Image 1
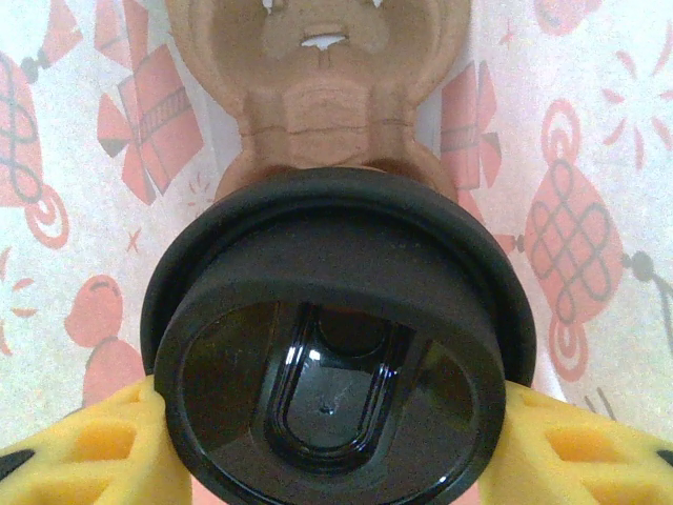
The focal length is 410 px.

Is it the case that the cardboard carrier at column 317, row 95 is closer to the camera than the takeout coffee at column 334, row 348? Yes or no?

No.

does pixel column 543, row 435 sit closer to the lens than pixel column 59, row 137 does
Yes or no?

Yes.

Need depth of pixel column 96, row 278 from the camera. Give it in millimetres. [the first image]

122

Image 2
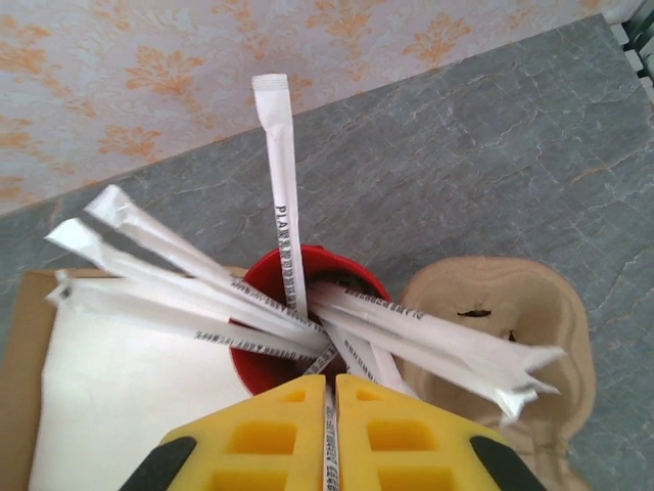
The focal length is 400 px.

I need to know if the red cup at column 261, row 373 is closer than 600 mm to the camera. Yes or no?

Yes.

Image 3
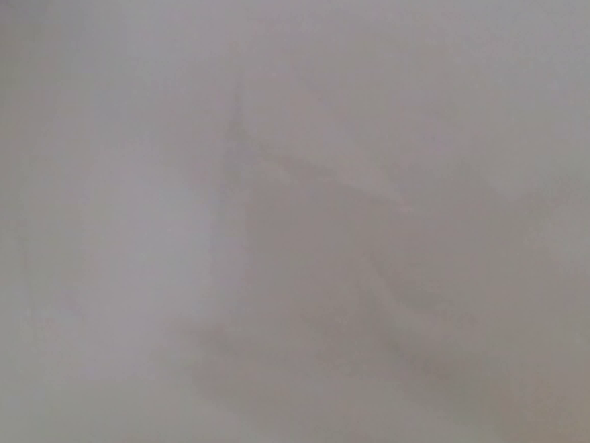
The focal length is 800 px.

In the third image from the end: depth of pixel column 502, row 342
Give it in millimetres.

87

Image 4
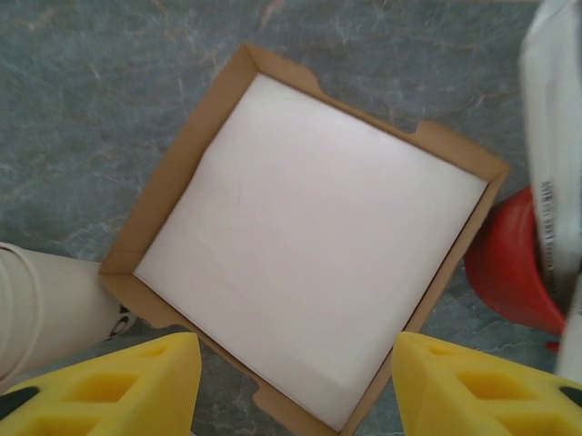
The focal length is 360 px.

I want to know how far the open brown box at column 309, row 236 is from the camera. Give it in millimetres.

268

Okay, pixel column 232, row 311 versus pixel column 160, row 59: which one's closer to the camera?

pixel column 232, row 311

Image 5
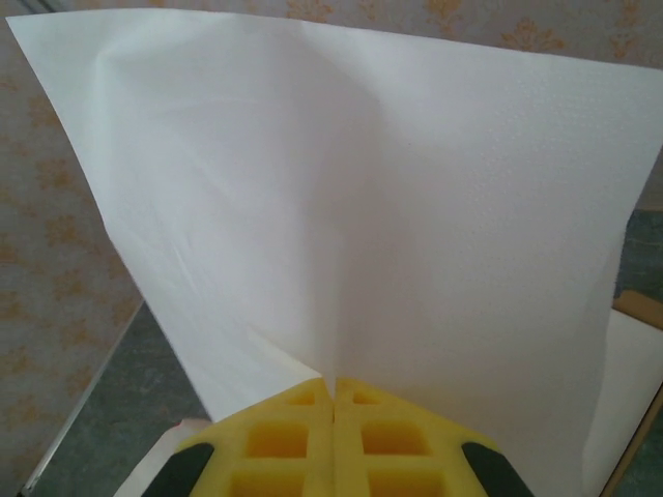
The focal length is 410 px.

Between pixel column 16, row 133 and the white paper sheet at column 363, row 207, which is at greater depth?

pixel column 16, row 133

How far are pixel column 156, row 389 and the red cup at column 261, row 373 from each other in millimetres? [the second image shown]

140

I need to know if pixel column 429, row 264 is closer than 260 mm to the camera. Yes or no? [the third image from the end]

Yes.

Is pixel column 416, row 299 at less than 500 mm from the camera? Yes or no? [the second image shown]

Yes.

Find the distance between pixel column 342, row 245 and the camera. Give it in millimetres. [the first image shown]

71

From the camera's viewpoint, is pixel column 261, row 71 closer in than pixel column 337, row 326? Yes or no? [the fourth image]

No.

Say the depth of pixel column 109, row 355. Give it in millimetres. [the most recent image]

706

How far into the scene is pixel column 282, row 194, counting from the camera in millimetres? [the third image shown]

114

